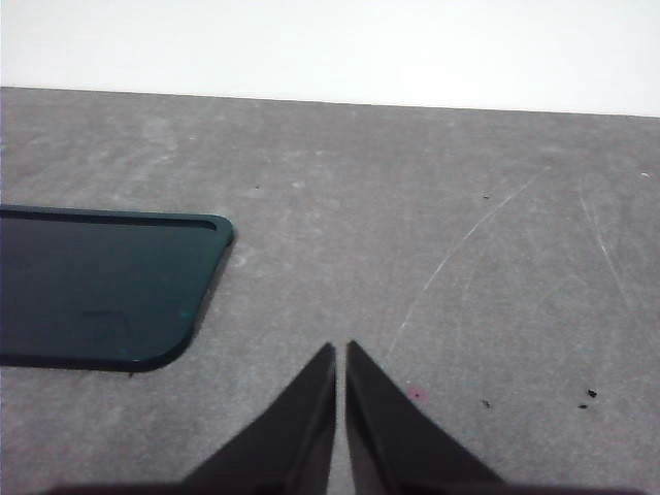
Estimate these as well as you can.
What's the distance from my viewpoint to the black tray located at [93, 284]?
Maybe 317 mm.

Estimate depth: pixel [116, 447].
223 mm from the camera.

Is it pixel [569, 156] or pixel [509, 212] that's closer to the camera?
pixel [509, 212]

